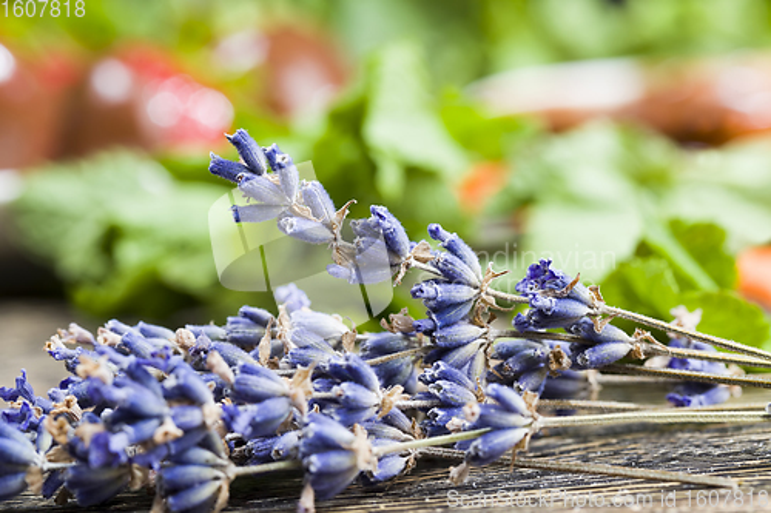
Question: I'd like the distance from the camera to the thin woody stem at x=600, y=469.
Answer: Estimated at 14.8 cm.

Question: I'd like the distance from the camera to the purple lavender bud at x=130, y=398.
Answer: Estimated at 12.8 cm.

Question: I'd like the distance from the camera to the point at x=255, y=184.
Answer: Estimated at 14.3 cm.

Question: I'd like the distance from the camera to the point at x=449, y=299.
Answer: Estimated at 14.5 cm.

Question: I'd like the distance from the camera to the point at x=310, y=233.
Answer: Estimated at 14.5 cm.

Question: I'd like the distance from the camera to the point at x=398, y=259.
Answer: Estimated at 14.7 cm.

